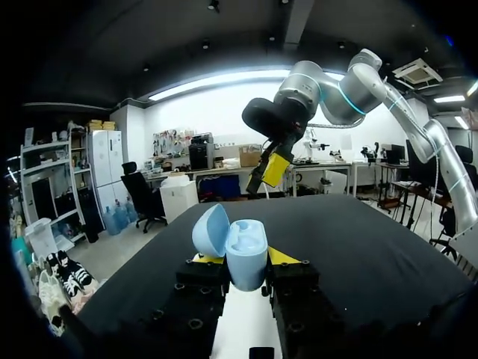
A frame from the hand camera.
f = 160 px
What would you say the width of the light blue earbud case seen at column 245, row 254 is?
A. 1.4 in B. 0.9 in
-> B
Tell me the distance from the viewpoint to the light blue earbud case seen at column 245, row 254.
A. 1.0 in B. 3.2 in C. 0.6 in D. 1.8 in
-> B
